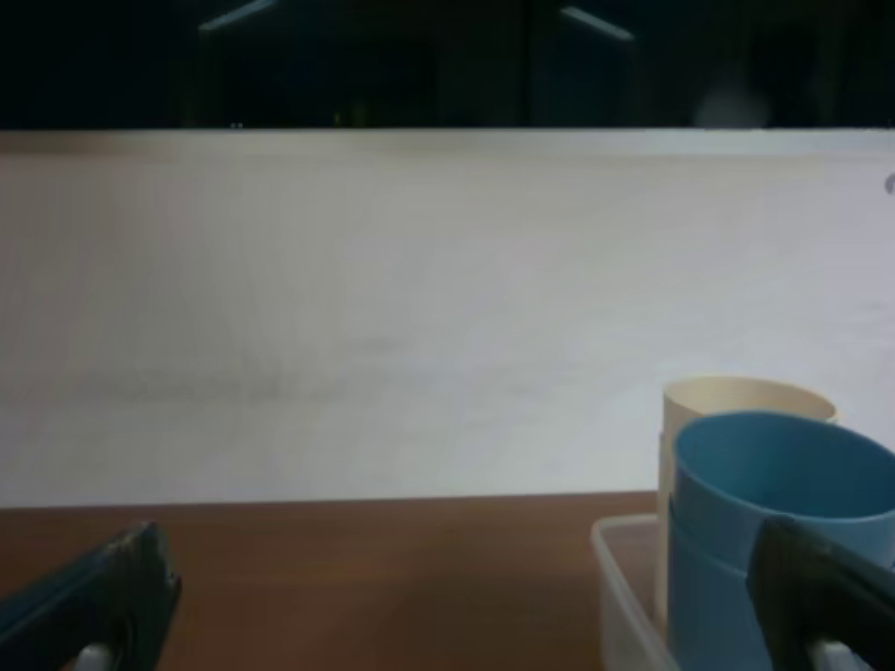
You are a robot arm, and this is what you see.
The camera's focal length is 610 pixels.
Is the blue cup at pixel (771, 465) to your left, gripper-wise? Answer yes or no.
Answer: no
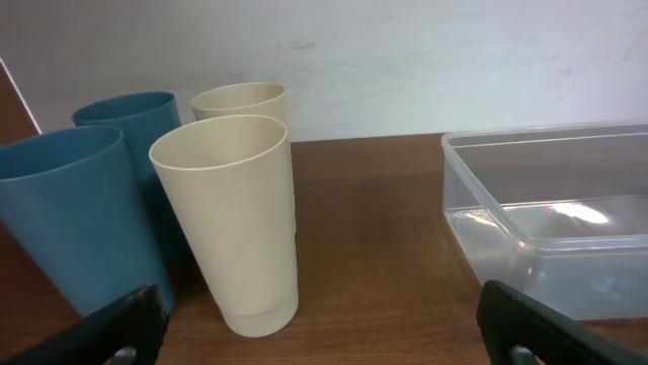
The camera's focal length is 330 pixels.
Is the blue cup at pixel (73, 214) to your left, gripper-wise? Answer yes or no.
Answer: yes
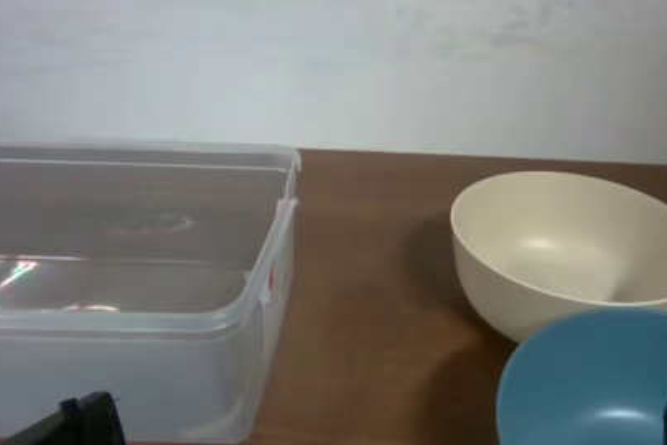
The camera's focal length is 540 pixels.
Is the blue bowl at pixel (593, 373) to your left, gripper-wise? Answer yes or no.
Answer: no
